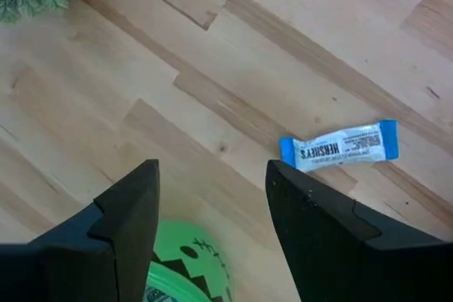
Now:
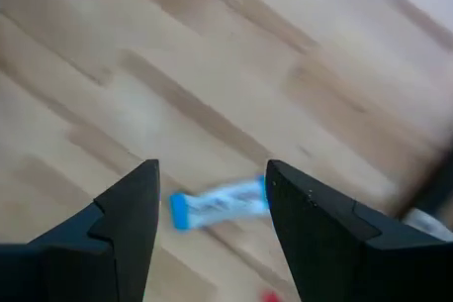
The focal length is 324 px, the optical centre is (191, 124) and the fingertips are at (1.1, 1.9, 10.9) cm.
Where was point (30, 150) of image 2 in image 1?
[138, 95]
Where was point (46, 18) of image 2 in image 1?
out of view
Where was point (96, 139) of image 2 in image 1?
[201, 84]
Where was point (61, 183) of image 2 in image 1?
[168, 129]
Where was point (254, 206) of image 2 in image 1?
[368, 152]
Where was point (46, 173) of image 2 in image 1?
[154, 119]
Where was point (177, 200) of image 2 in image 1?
[285, 144]
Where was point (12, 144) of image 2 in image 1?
[121, 89]
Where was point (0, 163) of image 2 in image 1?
[111, 109]
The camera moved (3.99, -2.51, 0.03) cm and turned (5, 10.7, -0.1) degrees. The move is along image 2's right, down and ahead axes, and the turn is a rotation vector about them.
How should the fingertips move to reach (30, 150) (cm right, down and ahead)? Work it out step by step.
Match in image 1: (138, 95)
Lens distortion: small
With the camera's turn undone = (138, 95) rotated by (-5, -10.7, 0.1) degrees = (73, 123)
Shift in x = 73 - 30 = 43 px
Pixels from centre = 73 - 191 = -118 px
Depth = (focal length × move right - pixels from centre × move ahead) / shift = (324 × 3.99 - (-118) × 0.03) / 43 = (1292.76 - (-3.54)) / 43 = 1296.3 / 43 = 30.1 cm
Right of the camera = (x - centre x) × depth / focal length = (30 - 191) × 30.1 / 324 = -15.0 cm
Down from the camera = (y - centre y) × depth / focal length = (150 - 124) × 30.1 / 324 = 2.4 cm
From the fingertips = (right, down, depth) - fingertips = (-15.0, 2.4, 30.1) - (1.1, 1.9, 10.9) = (-16.1, 0.5, 19.2) cm
Between the fingers? no
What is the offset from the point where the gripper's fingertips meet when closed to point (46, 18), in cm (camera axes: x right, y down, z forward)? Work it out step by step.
Match in image 1: out of view, so can't triangulate
Estimated depth ≈ 28.9 cm
Right of the camera = (x - centre x) × depth / focal length = (46 - 191) × 28.9 / 324 = -12.9 cm
Down from the camera = (y - centre y) × depth / focal length = (18 - 124) × 28.9 / 324 = -9.5 cm
From the fingertips = (right, down, depth) - fingertips = (-12.9, -9.5, 28.9) - (1.1, 1.9, 10.9) = (-14.0, -11.4, 18.0) cm
Between the fingers? no
